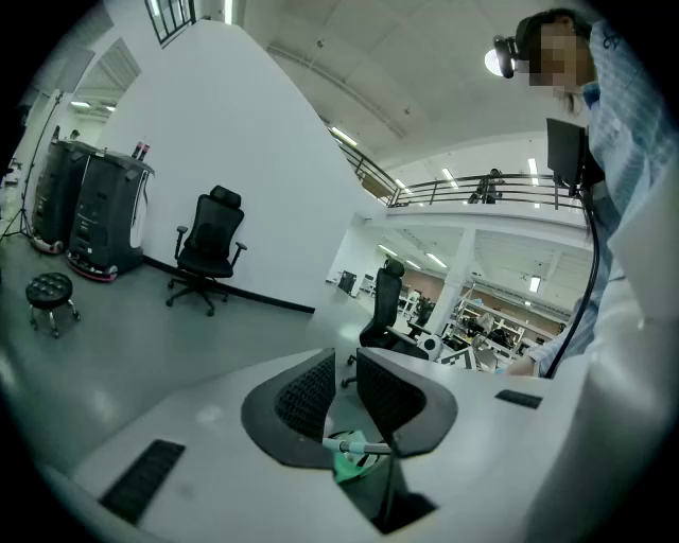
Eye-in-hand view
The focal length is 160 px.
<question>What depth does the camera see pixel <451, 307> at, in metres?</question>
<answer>2.38</answer>
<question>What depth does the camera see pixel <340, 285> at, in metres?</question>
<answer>5.57</answer>
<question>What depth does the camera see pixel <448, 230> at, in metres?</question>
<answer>2.98</answer>
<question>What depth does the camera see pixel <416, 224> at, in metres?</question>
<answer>3.48</answer>
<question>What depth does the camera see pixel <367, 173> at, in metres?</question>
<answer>3.90</answer>
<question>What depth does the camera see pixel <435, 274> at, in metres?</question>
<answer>5.12</answer>
